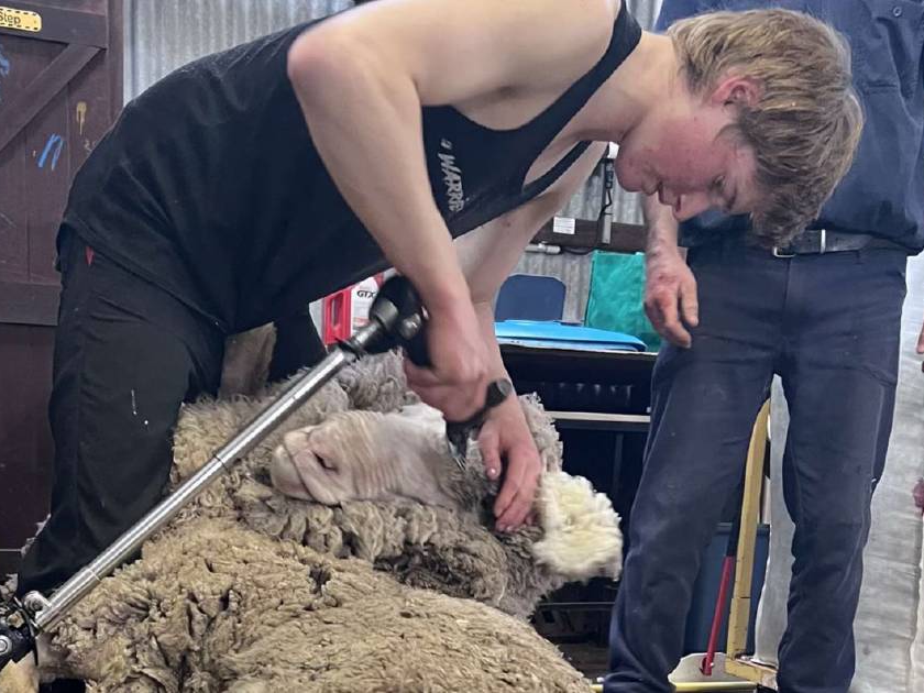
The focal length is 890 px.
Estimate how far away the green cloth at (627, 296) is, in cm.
241.8
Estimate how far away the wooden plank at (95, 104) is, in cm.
216.4
